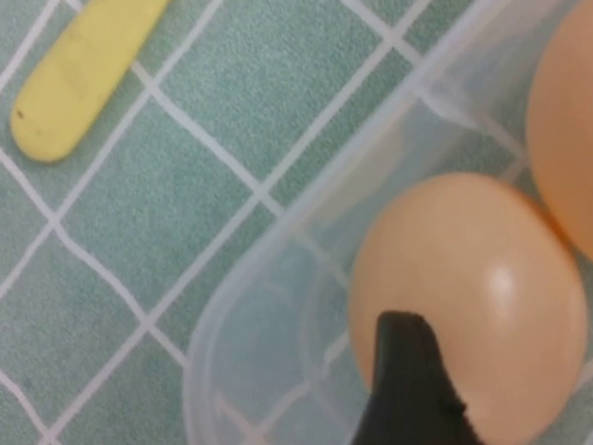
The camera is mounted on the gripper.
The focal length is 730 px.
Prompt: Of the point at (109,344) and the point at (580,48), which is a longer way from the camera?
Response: The point at (109,344).

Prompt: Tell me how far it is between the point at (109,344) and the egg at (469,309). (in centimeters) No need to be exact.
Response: Roughly 11 cm.

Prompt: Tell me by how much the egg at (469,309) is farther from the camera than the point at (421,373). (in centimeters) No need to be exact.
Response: Roughly 4 cm.

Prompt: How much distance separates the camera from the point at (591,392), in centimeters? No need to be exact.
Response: Roughly 16 cm.

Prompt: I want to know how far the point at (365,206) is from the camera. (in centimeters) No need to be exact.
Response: Roughly 17 cm.

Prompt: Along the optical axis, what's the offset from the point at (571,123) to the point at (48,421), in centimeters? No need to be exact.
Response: Roughly 9 cm.

